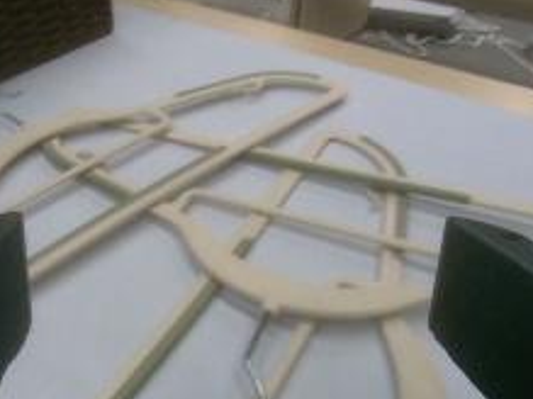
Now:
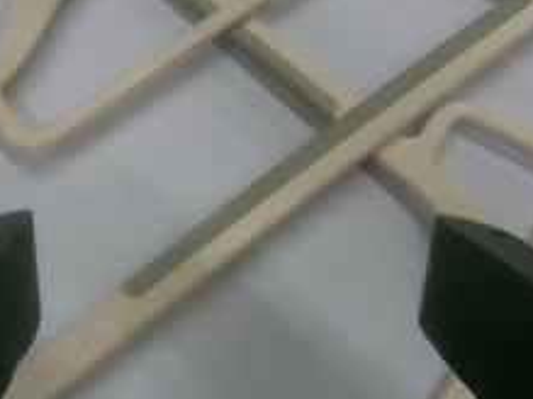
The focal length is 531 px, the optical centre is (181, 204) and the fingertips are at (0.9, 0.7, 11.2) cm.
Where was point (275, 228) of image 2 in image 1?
[97, 242]
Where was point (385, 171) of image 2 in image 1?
[156, 217]
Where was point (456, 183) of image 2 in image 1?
[196, 222]
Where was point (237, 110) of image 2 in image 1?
[84, 203]
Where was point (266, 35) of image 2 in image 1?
[102, 174]
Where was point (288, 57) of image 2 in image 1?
[112, 180]
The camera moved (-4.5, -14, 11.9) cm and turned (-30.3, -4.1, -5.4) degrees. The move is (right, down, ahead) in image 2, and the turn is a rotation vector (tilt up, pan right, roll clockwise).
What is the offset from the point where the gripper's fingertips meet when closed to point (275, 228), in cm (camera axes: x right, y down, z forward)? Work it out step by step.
Same point in image 1: (97, 242)
Lens distortion: small
Corrected for the turn = (97, 242) rotated by (30.3, 4.1, 5.4) degrees = (140, -64)
Disparity in y = -64 - 228 = -292 px
Pixels from centre = -64 - 204 = -268 px
Depth = (focal length * move down - pixels from centre * move ahead) / disparity = (531 * (-14) - (-268) * 11.9) / (-292) = (-7434 - (-3189.2)) / (-292) = -4244.8 / (-292) = 14.5 cm
Right of the camera = (x - centre x) * depth / focal length = (275 - 181) * 14.5 / 531 = 2.6 cm
Down from the camera = (y - centre y) * depth / focal length = (228 - 204) * 14.5 / 531 = 0.7 cm
Offset = (right, down, depth) - fingertips = (2.6, 0.7, 14.5) - (0.9, 0.7, 11.2) = (1.7, 0.0, 3.3) cm
If I closed now, would that point be between the fingertips? no
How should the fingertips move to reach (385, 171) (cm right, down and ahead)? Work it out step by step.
Same point in image 1: (156, 217)
Lens distortion: small
Corrected for the turn = (156, 217) rotated by (30.3, 4.1, 5.4) degrees = (208, -90)
Disparity in y = -90 - 171 = -261 px
Pixels from centre = -90 - 204 = -294 px
Depth = (focal length * move down - pixels from centre * move ahead) / disparity = (531 * (-14) - (-294) * 11.9) / (-261) = (-7434 - (-3498.6)) / (-261) = -3935.4 / (-261) = 15.1 cm
Right of the camera = (x - centre x) * depth / focal length = (385 - 181) * 15.1 / 531 = 5.8 cm
Down from the camera = (y - centre y) * depth / focal length = (171 - 204) * 15.1 / 531 = -0.9 cm
Offset = (right, down, depth) - fingertips = (5.8, -0.9, 15.1) - (0.9, 0.7, 11.2) = (4.9, -1.6, 3.9) cm
If I closed now, would that point be between the fingertips? no
